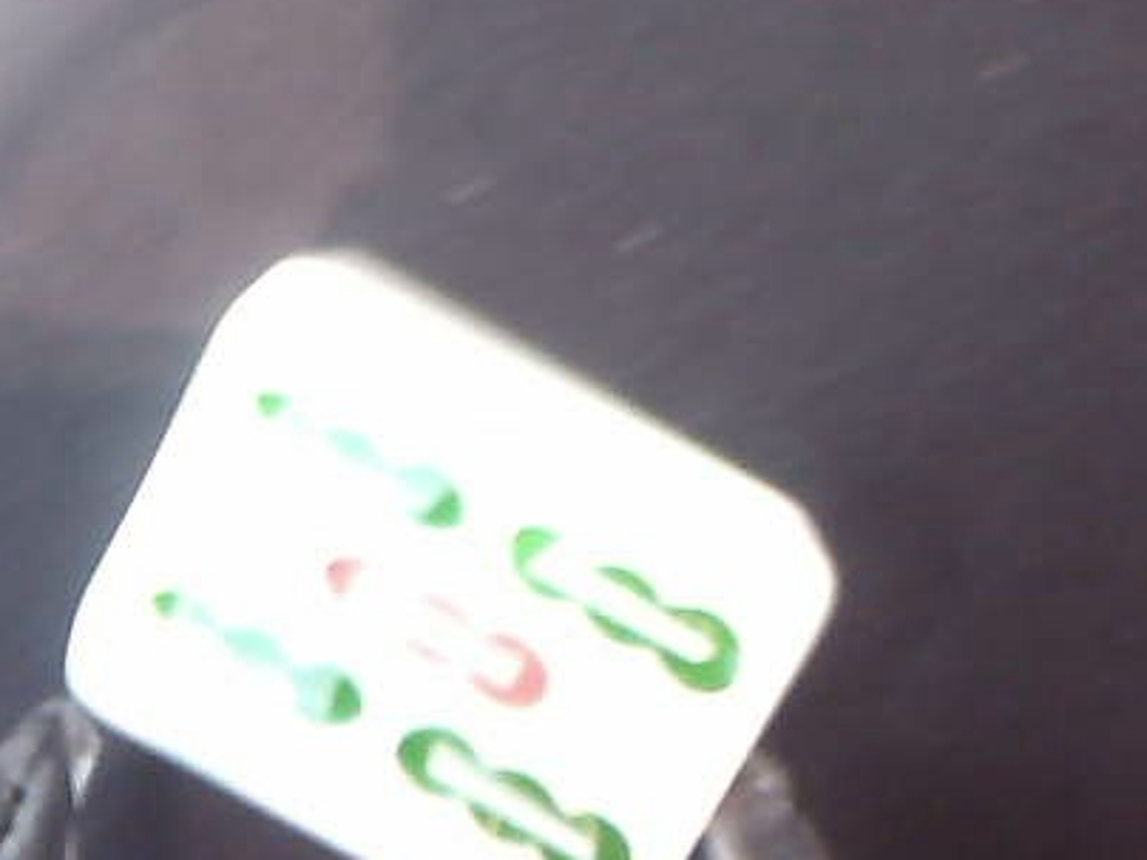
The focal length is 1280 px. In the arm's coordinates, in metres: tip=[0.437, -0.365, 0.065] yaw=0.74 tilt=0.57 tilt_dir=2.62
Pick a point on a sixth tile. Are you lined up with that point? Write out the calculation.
Sixth tile: pixel (449, 588)
Going straight down, the gripper lands at: (372, 771)
Error right in the picture ≈ 0.007 m
Error up in the picture ≈ 0.015 m
Picture right, in the arm's axes = (cos(yaw), sin(yaw)) = (cos(0.74), sin(0.74)) = (0.738, 0.674)
Picture up, in the arm's axes = (-sin(yaw), cos(yaw)) = (-0.674, 0.738)
Move = error right × picture right + error up × picture up = 0.007 × (0.738, 0.674) + 0.015 × (-0.674, 0.738) = (-0.005, 0.016) m
Goal = tip + move = (0.437, -0.365) + (-0.005, 0.016) = (0.432, -0.349) m
Length of the move = √((-0.005)² + 0.016²) = 0.017 m
Lined up (within 0.02 m)? 0.017 < 0.02, so yes
